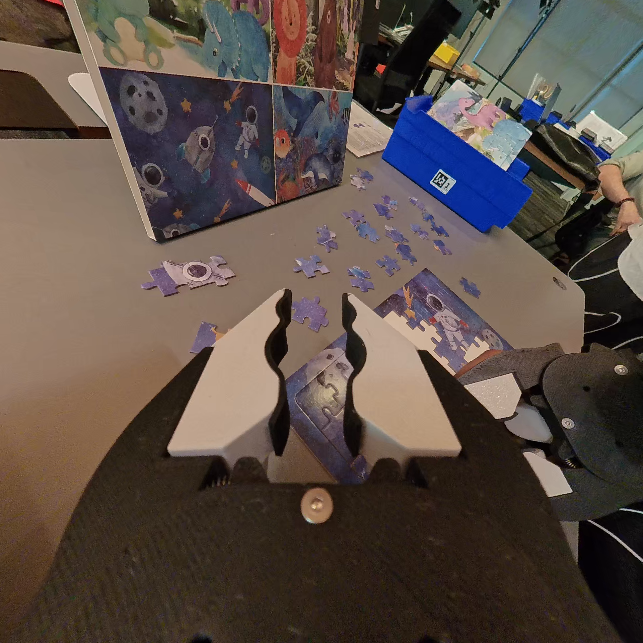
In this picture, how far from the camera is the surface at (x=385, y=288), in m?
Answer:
about 0.33 metres
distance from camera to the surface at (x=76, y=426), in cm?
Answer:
about 15 centimetres
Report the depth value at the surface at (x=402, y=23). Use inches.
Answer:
about 127 inches
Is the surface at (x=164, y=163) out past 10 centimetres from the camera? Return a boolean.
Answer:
true
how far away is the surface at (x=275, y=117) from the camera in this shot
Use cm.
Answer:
about 28 centimetres
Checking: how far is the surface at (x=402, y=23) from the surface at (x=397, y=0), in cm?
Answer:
about 21 centimetres
